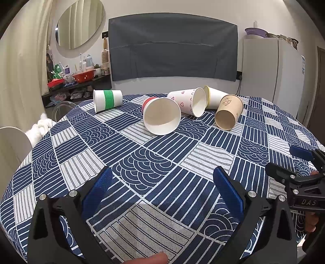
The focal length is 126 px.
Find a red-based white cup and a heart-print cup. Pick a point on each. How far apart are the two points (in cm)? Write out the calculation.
Red-based white cup: pixel (161, 116), depth ~ 25.3 cm
Heart-print cup: pixel (189, 101), depth ~ 27.6 cm
Difference in the image plane ~ 7.3 cm
Depth difference = 27.6 - 25.3 = 2.3 cm
Straight-line distance = sqrt(difference in the image plane**2 + depth difference**2) = sqrt(7.3**2 + 2.3**2) = 7.7 cm
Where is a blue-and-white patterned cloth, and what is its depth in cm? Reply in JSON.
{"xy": [154, 162], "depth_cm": 18.7}
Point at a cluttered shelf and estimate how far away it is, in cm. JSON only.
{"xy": [75, 79], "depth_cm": 66.1}
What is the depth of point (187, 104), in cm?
28.4
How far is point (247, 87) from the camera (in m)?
0.922
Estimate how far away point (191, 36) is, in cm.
80.0
